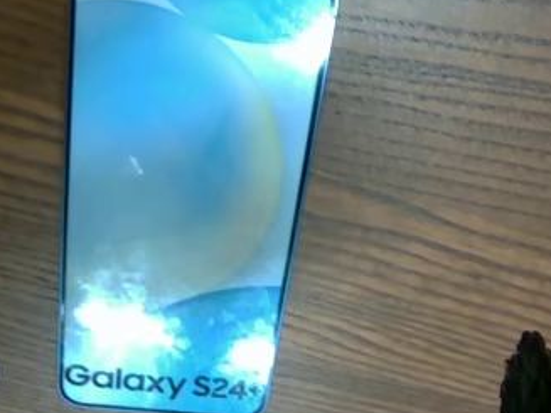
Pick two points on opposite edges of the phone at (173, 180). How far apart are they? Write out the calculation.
Physical size ≈ 7.2 cm
Endpoints: (68, 171), (302, 192)
Size in the image = √((302 − 68)² + (192 − 171)²) = 235 px
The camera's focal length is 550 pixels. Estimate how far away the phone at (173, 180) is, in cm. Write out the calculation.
Depth = focal length × physical size / size in the image = 550 × 7.2 / 235 = 16.9 cm
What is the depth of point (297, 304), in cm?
19.8
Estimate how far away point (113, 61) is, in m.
0.158
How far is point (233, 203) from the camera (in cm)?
17.3
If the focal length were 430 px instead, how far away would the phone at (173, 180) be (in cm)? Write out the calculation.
Depth = focal length × physical size / size in the image = 430 × 7.2 / 235 = 13.2 cm
